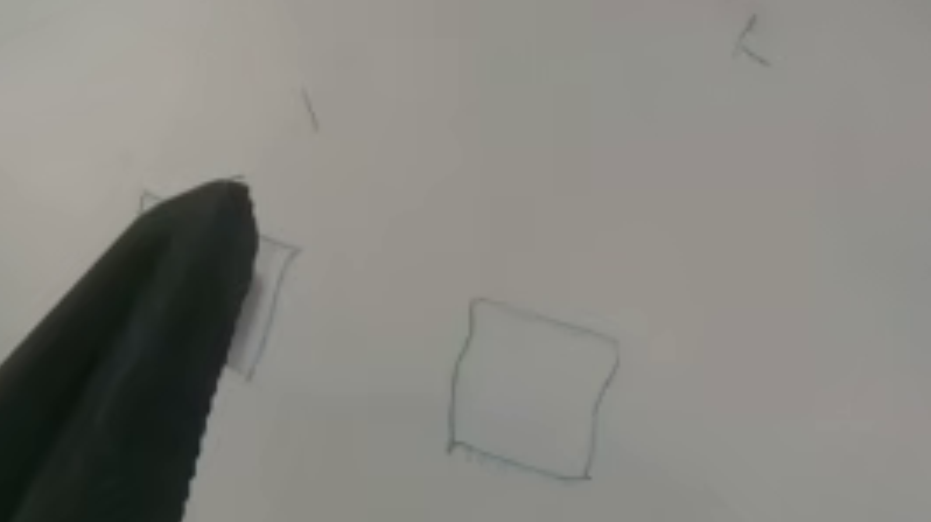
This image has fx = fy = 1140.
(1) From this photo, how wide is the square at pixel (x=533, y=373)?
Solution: 0.047 meters
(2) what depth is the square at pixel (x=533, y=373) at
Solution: 0.367 meters
